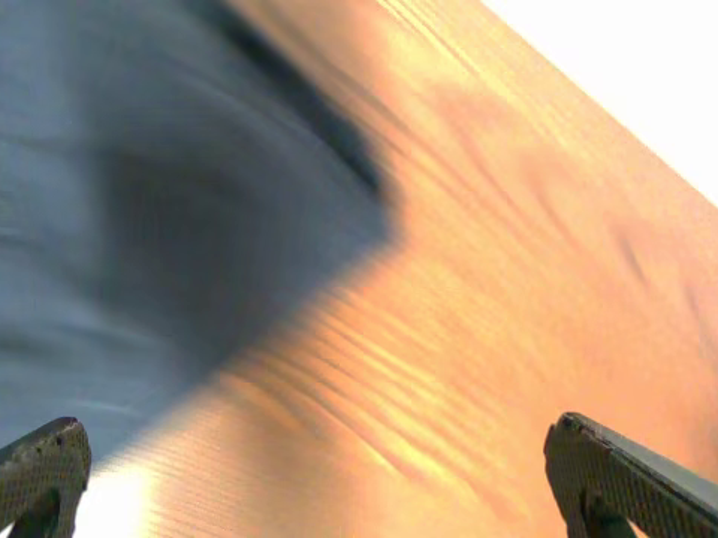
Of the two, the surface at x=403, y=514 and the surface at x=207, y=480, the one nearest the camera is the surface at x=207, y=480.
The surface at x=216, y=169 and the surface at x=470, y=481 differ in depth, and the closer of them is the surface at x=216, y=169.
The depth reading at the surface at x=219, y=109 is 298 millimetres.
